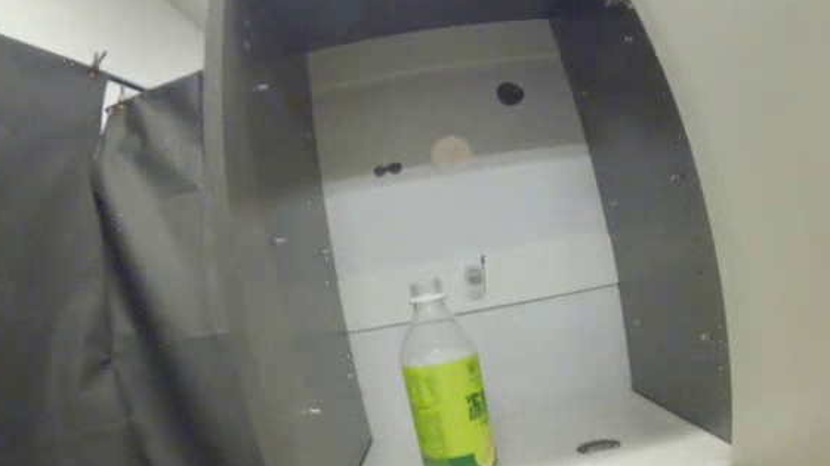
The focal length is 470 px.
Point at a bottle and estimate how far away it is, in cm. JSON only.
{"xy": [440, 363], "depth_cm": 36.8}
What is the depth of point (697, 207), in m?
0.366
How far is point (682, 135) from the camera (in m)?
0.358
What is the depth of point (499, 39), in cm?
63.7
